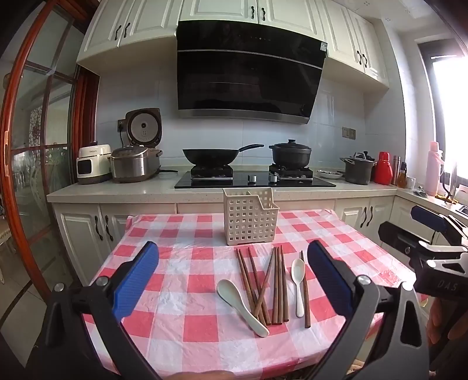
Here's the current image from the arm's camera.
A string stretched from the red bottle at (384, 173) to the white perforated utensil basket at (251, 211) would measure 1163 millimetres.
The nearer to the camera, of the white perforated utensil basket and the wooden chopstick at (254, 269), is the wooden chopstick.
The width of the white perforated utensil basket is 149 millimetres.
